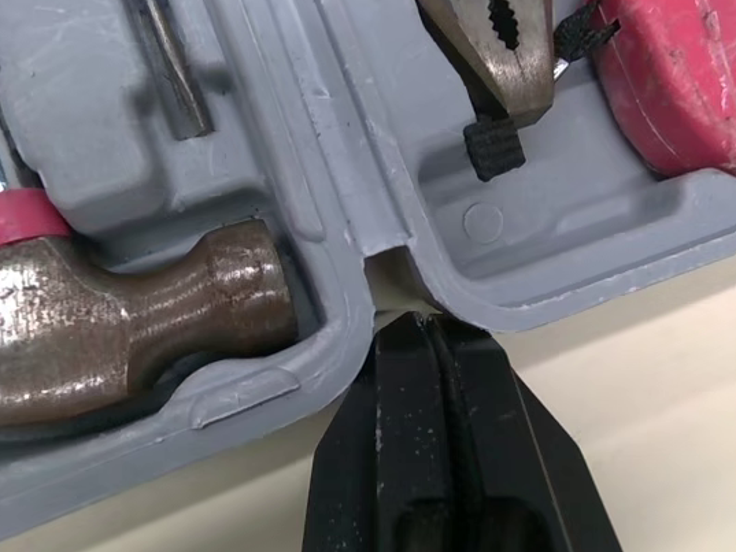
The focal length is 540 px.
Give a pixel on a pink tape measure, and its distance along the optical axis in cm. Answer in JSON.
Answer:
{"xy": [713, 66], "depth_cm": 9.2}

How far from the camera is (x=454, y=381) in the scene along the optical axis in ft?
0.243

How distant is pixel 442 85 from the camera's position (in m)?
0.094

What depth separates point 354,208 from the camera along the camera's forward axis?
8.6 centimetres

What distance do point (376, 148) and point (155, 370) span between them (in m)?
0.049

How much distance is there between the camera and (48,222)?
0.084 meters

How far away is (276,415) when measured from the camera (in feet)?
0.258

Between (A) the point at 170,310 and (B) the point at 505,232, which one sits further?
(B) the point at 505,232

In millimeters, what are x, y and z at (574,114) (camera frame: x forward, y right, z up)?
(110, 43, 34)

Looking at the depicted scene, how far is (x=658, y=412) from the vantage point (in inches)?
4.24

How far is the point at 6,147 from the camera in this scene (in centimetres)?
8.5

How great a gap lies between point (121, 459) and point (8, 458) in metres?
0.016

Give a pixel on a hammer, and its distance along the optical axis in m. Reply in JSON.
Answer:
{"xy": [111, 326], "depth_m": 0.081}

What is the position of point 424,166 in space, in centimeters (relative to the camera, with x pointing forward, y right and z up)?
(9.2, 1.0, 1.9)

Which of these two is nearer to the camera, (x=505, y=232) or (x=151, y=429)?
(x=151, y=429)

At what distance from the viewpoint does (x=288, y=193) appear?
0.084 m

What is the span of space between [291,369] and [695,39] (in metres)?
0.090

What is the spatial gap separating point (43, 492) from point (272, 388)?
0.033 metres
